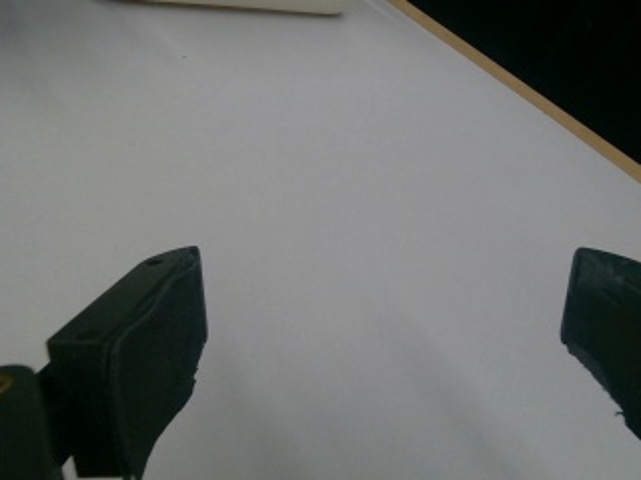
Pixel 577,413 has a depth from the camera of 180mm.
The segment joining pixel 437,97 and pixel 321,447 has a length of 303mm.
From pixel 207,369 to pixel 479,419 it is 106mm.
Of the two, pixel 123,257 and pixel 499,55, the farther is pixel 499,55.
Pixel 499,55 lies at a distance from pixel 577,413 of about 1510mm.
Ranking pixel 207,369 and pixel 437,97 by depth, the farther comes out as pixel 437,97.
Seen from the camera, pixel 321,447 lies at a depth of 146mm.
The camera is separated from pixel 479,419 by 167mm.
